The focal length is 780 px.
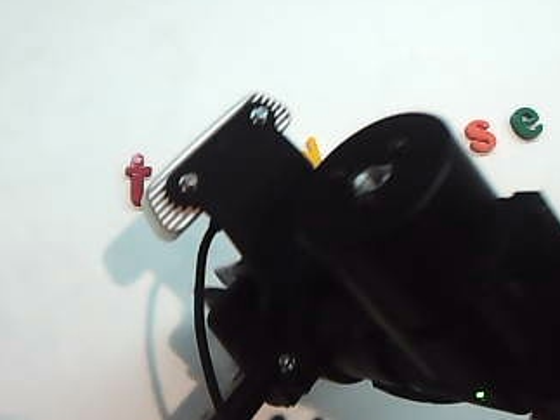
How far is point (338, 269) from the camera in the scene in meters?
0.243

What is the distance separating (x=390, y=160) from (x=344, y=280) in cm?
4.0

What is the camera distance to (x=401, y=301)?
0.793 feet

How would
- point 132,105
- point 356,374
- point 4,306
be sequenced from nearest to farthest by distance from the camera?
point 356,374
point 4,306
point 132,105

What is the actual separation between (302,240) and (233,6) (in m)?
0.321

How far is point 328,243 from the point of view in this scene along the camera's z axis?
0.241 meters

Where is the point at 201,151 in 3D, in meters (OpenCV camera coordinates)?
(-0.031, -0.024, 0.321)

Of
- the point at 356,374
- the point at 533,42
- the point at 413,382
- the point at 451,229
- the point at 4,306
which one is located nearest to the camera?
the point at 451,229

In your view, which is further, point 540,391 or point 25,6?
point 25,6

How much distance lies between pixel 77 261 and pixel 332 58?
0.696ft

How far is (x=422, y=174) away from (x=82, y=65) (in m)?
0.321

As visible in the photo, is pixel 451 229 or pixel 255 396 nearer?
pixel 451 229

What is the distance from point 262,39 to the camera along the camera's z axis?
1.740 feet

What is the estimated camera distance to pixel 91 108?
489mm

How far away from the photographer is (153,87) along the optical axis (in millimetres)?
502

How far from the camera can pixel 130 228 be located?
1.536 ft

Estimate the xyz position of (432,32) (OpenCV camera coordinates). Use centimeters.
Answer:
(11.1, -13.0, 56.2)

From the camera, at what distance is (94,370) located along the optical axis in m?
0.439

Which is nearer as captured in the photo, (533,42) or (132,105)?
(132,105)

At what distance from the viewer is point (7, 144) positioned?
1.546 ft

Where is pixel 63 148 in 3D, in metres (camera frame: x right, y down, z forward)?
(-0.125, -0.037, 0.477)

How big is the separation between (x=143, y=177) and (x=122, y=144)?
2.6 centimetres
